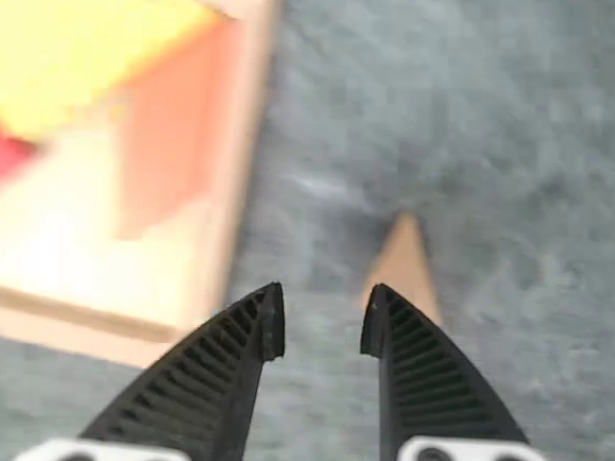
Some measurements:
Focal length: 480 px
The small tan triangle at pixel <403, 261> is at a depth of 16.0 centimeters.
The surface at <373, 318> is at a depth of 11.6 centimeters.
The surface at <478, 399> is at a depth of 8.8 centimeters.
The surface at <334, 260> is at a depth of 16.0 centimeters.
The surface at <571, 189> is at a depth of 15.4 centimeters.
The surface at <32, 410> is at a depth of 17.2 centimeters.
